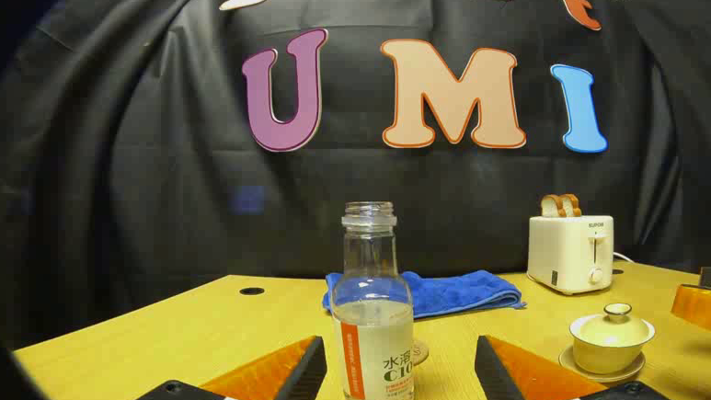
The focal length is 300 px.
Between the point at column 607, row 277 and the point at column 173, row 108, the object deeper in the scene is the point at column 173, row 108.
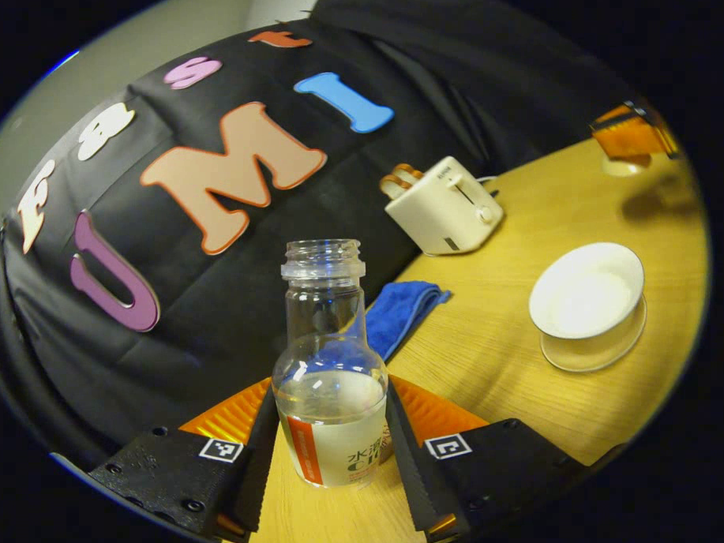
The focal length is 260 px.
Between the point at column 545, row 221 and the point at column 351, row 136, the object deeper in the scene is the point at column 351, row 136.
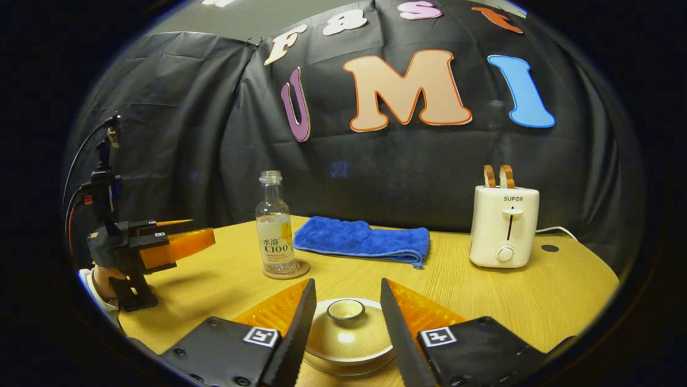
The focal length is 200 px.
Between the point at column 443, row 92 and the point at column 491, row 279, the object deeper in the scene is the point at column 443, row 92.
